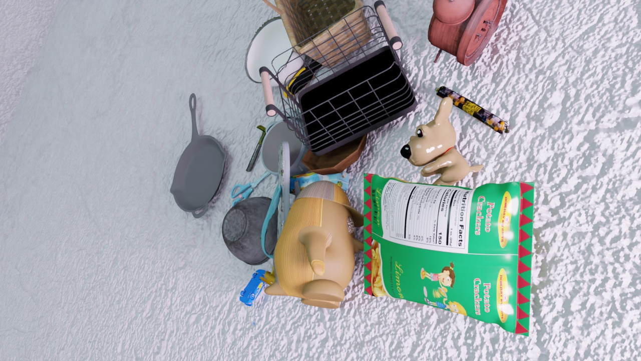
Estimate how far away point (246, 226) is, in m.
0.908
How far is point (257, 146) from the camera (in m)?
1.005
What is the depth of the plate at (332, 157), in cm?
83.7
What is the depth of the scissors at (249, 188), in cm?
101.1
